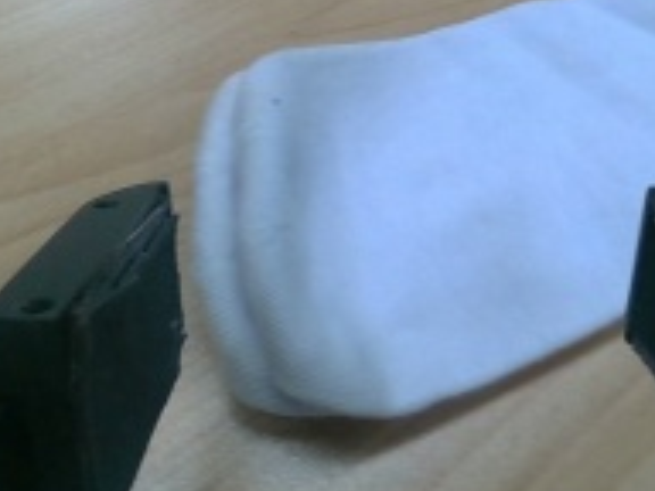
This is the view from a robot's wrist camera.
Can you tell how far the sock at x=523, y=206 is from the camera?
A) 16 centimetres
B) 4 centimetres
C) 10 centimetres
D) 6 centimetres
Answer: A)
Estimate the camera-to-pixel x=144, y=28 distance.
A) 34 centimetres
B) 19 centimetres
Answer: B)
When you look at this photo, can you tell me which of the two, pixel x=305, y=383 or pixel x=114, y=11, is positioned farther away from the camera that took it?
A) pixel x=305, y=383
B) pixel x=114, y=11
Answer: B)
